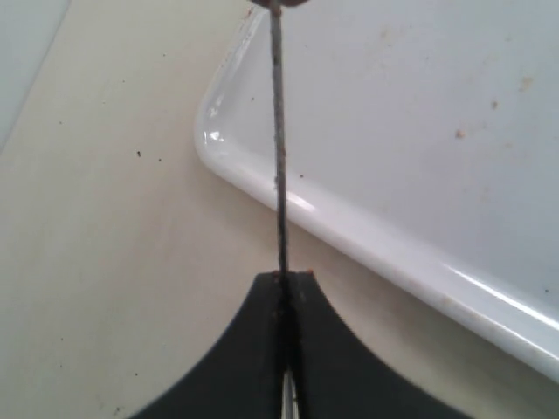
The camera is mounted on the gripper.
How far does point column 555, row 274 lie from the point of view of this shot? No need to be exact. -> 6 in.
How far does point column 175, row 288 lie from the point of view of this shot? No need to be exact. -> 9 in.
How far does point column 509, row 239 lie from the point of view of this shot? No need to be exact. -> 6 in.
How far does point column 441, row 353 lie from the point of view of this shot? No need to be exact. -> 6 in.
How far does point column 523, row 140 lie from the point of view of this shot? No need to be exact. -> 6 in.
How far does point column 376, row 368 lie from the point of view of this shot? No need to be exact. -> 3 in.
